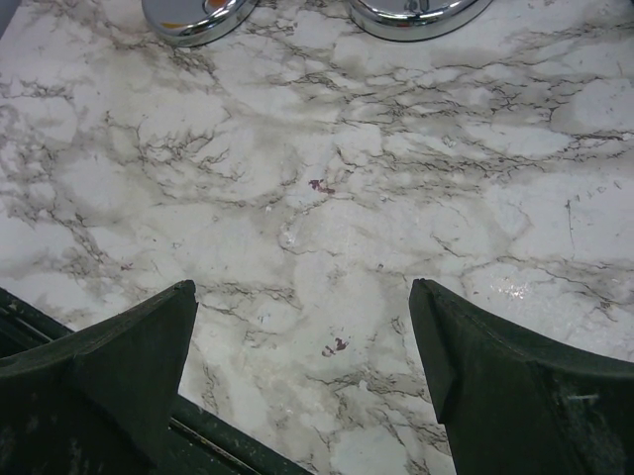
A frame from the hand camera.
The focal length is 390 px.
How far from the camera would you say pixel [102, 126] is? approximately 16.8 inches
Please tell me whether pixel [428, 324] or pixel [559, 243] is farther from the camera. pixel [559, 243]
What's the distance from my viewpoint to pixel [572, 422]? approximately 2.3 inches
